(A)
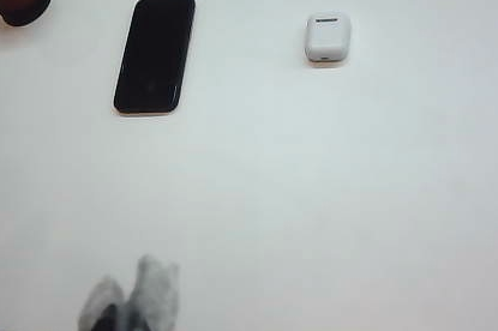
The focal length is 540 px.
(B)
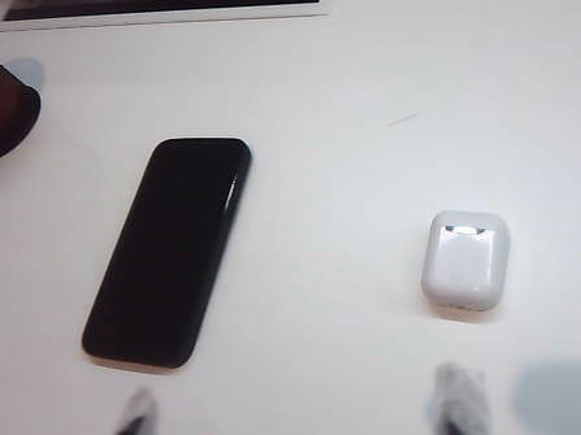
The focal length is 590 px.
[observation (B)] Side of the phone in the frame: left.
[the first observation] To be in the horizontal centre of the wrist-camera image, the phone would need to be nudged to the right.
